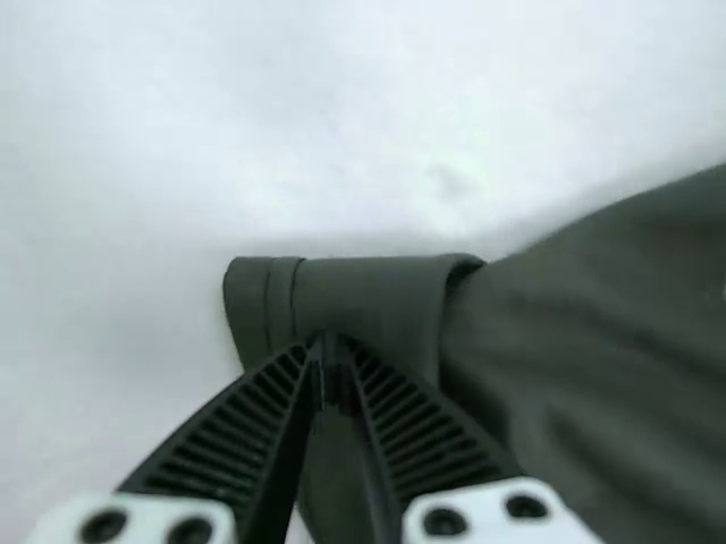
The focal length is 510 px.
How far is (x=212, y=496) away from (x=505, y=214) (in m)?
0.097

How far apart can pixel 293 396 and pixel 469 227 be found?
0.217 ft

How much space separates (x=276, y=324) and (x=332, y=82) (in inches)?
2.47

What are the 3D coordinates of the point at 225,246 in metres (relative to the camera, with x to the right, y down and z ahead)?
(-0.038, -0.007, 0.142)

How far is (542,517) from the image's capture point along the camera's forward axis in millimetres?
75

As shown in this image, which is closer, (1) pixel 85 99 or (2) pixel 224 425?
(2) pixel 224 425

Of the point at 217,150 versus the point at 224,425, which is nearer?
the point at 224,425

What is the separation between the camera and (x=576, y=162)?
13.2 centimetres

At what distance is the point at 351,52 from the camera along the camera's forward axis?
0.415 ft

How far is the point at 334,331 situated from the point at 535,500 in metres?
0.062

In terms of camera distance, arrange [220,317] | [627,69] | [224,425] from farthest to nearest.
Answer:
[220,317], [627,69], [224,425]

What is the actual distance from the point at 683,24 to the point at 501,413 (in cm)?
10.4

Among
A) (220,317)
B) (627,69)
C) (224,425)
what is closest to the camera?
(224,425)

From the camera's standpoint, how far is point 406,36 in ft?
0.410

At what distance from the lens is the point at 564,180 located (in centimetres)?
13.3

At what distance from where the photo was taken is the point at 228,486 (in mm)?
82

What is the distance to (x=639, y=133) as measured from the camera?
0.129m

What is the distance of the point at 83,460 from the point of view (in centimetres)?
16.7

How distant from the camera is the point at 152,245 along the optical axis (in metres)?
0.143

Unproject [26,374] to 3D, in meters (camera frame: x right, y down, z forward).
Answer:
(-0.103, 0.032, 0.158)

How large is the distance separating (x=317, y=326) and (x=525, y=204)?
63 millimetres

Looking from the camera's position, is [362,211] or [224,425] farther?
[362,211]

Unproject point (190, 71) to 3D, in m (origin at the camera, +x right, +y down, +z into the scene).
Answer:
(-0.044, -0.050, 0.129)
